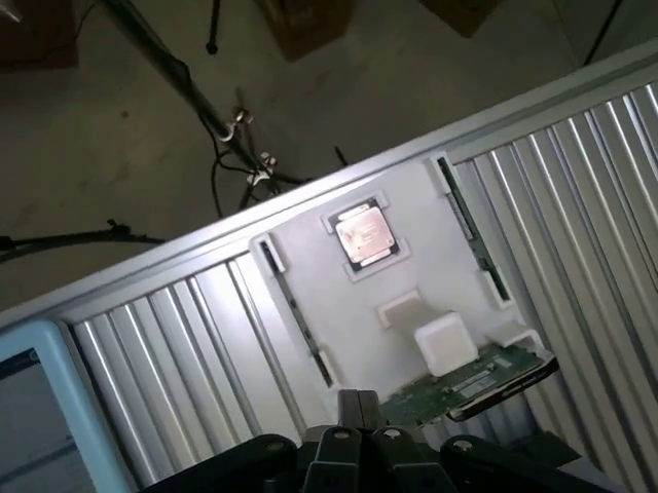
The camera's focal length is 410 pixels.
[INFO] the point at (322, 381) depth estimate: 34.0 centimeters
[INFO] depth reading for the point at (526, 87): 124.2 centimeters
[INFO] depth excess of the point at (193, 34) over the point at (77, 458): 90.7 centimeters
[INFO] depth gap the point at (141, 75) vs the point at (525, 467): 114.6 centimeters
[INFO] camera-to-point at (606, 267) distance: 37.8 centimeters
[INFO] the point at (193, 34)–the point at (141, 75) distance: 20.6 centimeters
